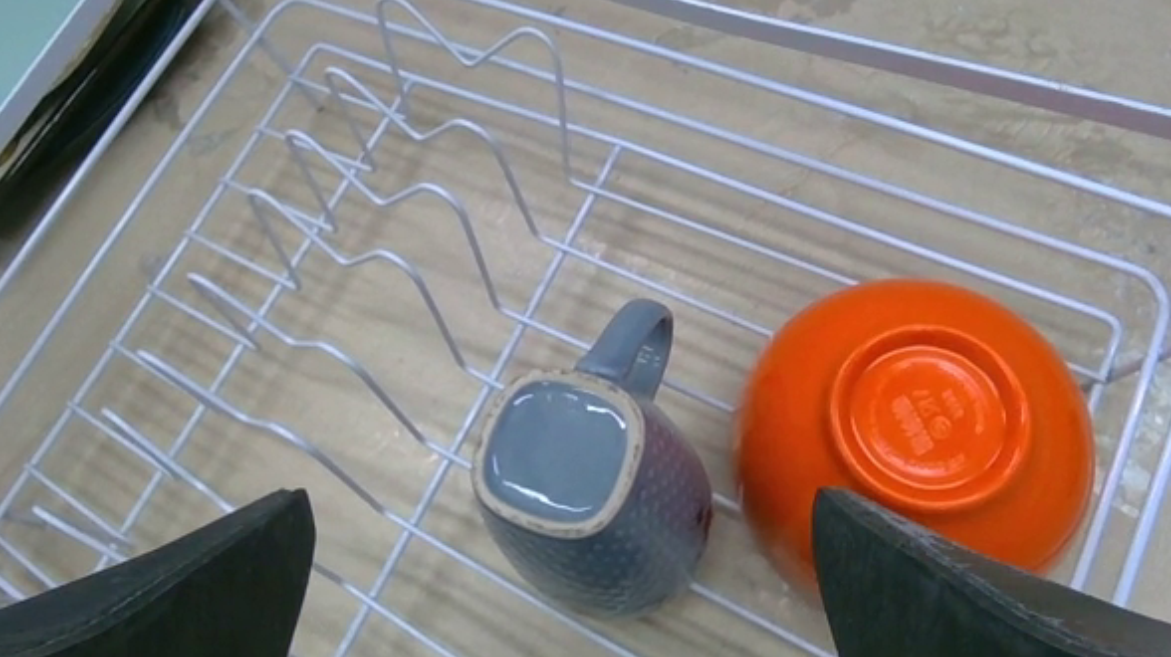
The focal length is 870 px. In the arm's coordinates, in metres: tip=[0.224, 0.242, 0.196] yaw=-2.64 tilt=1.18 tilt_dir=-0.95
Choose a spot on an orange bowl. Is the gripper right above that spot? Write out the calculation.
Orange bowl: at (915, 403)
Going straight down, the gripper lands at: (656, 573)
Error right in the image: about 0.074 m
Error up in the image: about 0.041 m
Image right, in the arm's axes = (cos(yaw), sin(yaw)) = (cos(-2.64), sin(-2.64)) = (-0.877, -0.481)
Image up, in the arm's axes = (-sin(yaw), cos(yaw)) = (0.481, -0.877)
Move = error right * image right + error up * image up = 0.074 * (-0.877, -0.481) + 0.041 * (0.481, -0.877) = (-0.045, -0.072) m
Goal = tip + move = (0.224, 0.242) + (-0.045, -0.072) = (0.179, 0.170) m
Length of the move = sqrt((-0.045)^2 + (-0.072)^2) = 0.085 m
Lined up (within 0.02 m)? 0.085 >= 0.02, so no
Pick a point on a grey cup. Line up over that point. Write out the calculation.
Grey cup: at (592, 486)
Going straight down, the gripper lands at: (656, 573)
Error right in the image: about -0.010 m
Error up in the image: about 0.017 m
Image right, in the arm's axes = (cos(yaw), sin(yaw)) = (cos(-2.64), sin(-2.64)) = (-0.877, -0.481)
Image up, in the arm's axes = (-sin(yaw), cos(yaw)) = (0.481, -0.877)
Move = error right * image right + error up * image up = -0.010 * (-0.877, -0.481) + 0.017 * (0.481, -0.877) = (0.017, -0.010) m
Goal = tip + move = (0.224, 0.242) + (0.017, -0.010) = (0.241, 0.232) m
Length of the move = sqrt(0.017^2 + (-0.010)^2) = 0.01972 m
Lined up already (within 0.02 m)? 0.01972 < 0.02, so yes
